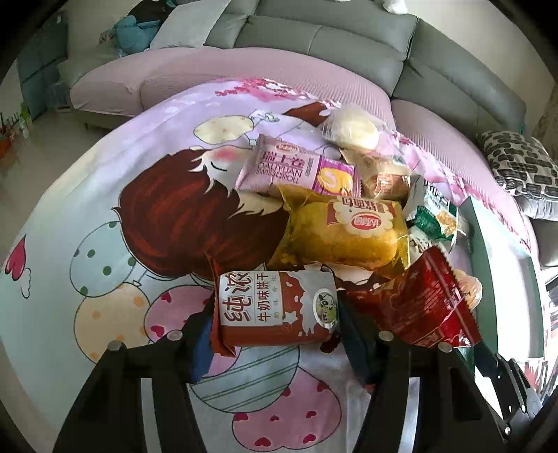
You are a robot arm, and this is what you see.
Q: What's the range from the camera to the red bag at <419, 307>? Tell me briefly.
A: Around 3.4 inches.
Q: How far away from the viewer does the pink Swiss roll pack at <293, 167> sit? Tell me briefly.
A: It's roughly 6.3 inches from the lens.
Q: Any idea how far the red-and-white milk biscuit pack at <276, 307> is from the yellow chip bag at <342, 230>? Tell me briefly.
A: Somewhere around 2.3 inches.
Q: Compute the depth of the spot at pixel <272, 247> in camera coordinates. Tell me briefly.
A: It's 6.1 inches away.
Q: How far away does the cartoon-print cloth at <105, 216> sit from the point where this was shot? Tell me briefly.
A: About 5.1 inches from the camera.
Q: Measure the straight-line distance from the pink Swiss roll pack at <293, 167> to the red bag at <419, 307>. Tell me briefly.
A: They're about 5.1 inches apart.
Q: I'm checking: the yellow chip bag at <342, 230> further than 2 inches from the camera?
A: Yep.
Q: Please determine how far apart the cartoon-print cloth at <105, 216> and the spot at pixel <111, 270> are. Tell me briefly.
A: That's roughly 2.0 inches.
